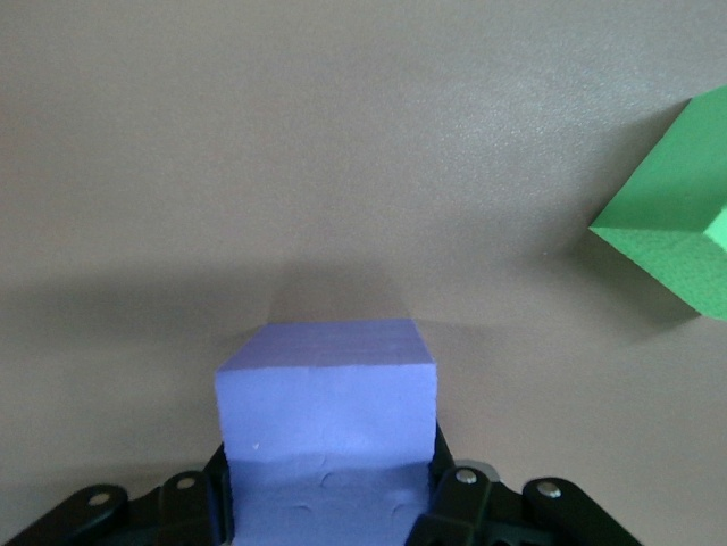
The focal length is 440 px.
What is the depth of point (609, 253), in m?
0.171
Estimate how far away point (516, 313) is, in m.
0.176
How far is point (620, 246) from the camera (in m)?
0.165
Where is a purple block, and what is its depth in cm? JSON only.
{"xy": [326, 403], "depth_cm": 11.5}
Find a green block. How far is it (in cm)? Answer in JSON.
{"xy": [665, 221], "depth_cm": 12.9}
